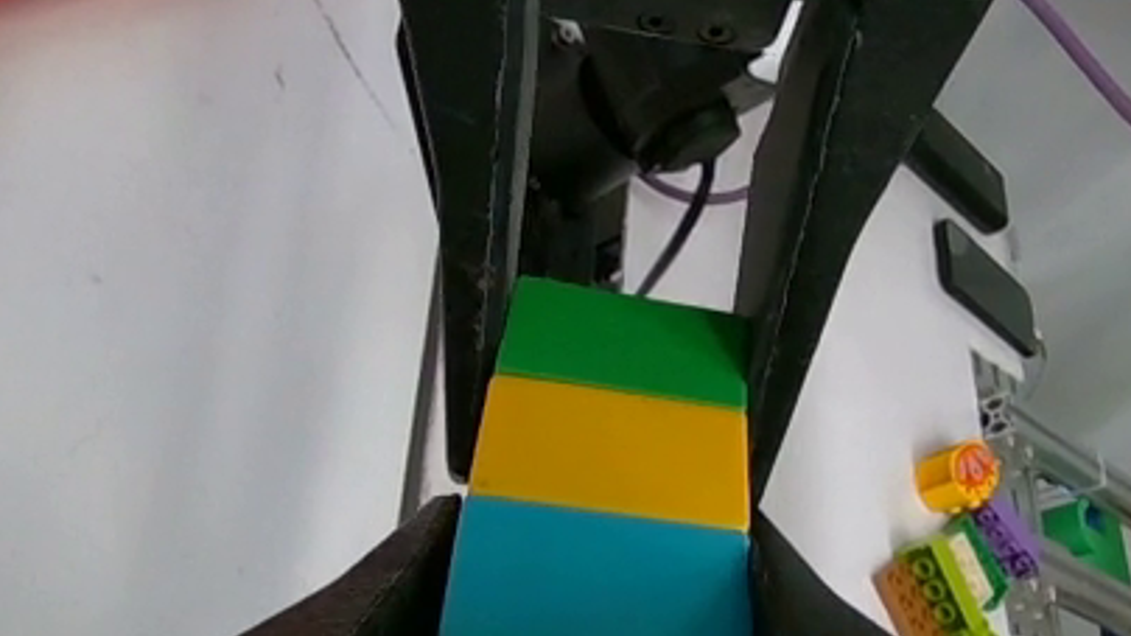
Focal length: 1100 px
From the green brick at (x=569, y=334), is the yellow lego at (x=575, y=446) down or up in the frame? Answer: down
To put the teal-blue lego at (x=594, y=628) at the yellow lego at (x=575, y=446), which way in the frame must it move? Answer with up or down. Answer: up
